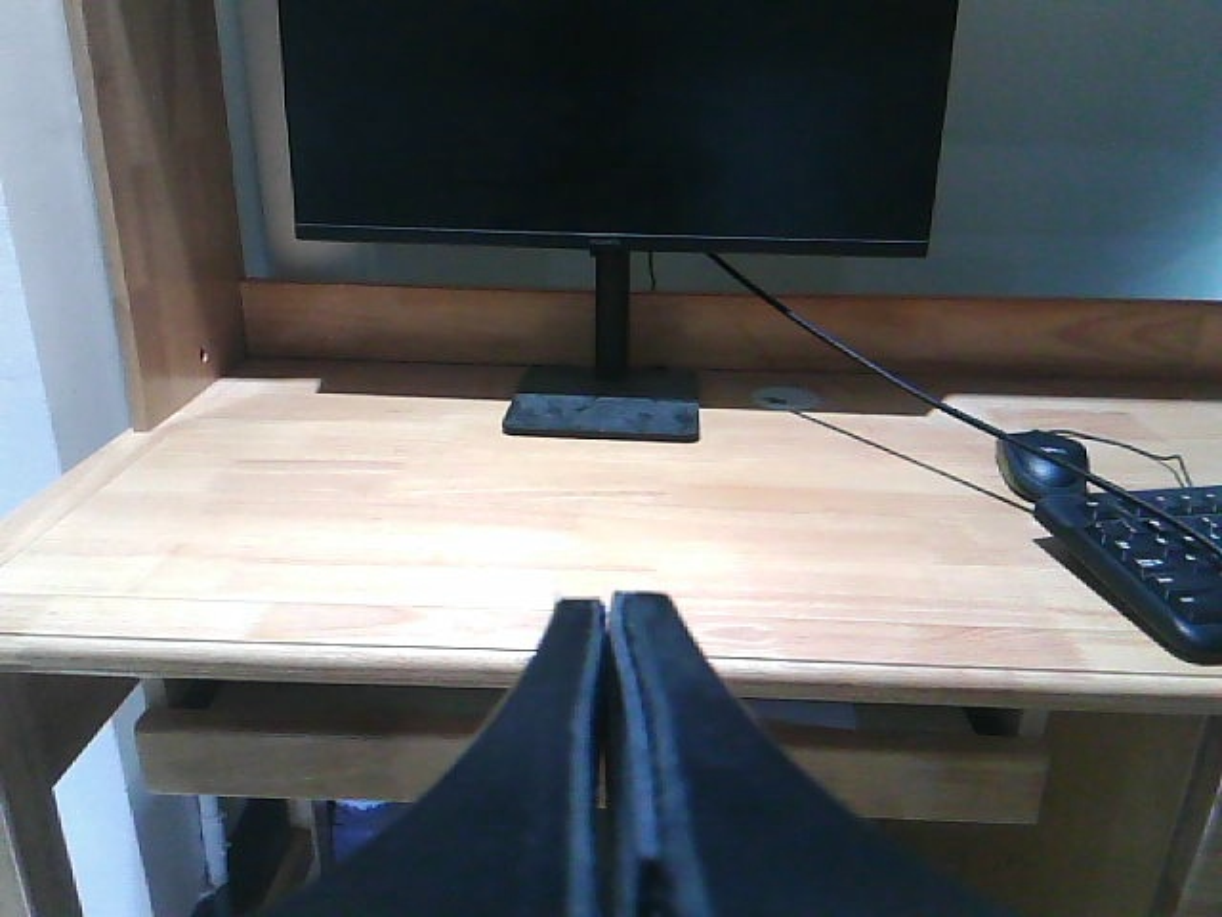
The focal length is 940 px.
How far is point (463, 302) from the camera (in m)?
0.993
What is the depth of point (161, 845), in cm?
102.1
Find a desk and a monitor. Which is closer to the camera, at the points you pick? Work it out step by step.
Desk: pixel (575, 518), depth ≈ 67.5 cm
Monitor: pixel (611, 115), depth ≈ 81.6 cm
Depths: 67.5 < 81.6
Closer: desk
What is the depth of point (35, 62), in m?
0.734
